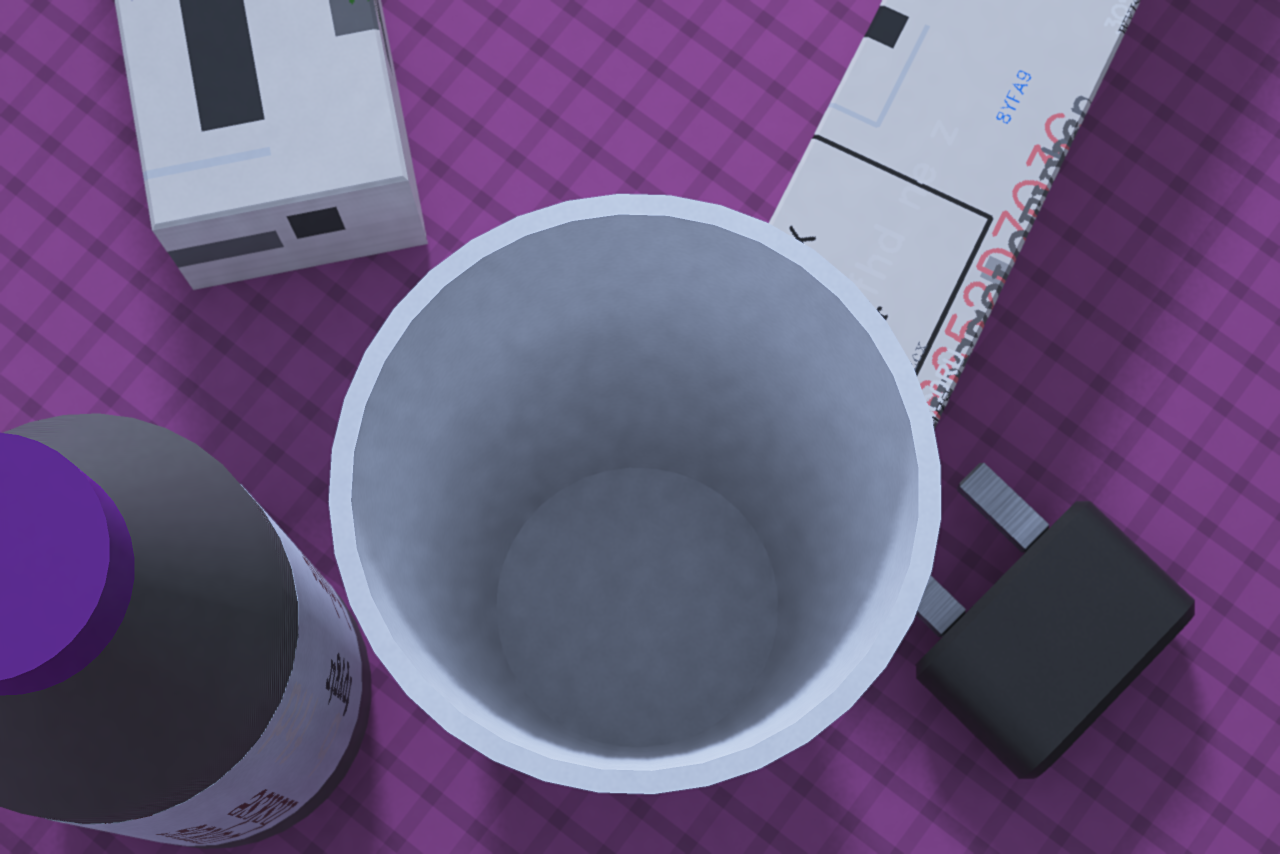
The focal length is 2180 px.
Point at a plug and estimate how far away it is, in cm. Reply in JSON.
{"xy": [1047, 629], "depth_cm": 38.4}
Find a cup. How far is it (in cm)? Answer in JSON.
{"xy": [635, 493], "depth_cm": 40.5}
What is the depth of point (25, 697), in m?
0.272
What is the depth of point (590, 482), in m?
0.405
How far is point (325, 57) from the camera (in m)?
0.389
